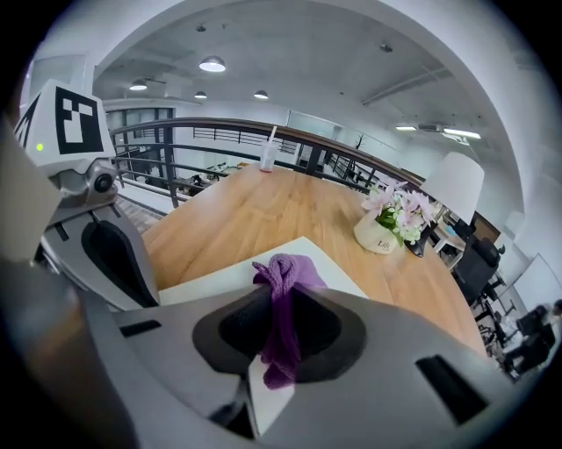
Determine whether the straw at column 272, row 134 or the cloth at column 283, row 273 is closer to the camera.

cloth

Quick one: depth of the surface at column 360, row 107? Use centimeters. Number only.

364.8

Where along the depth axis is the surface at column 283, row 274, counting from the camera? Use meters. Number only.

0.103

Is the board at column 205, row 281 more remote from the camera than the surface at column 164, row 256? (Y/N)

N.

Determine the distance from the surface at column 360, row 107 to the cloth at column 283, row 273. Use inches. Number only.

245.3

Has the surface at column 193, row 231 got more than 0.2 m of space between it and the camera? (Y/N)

Y.

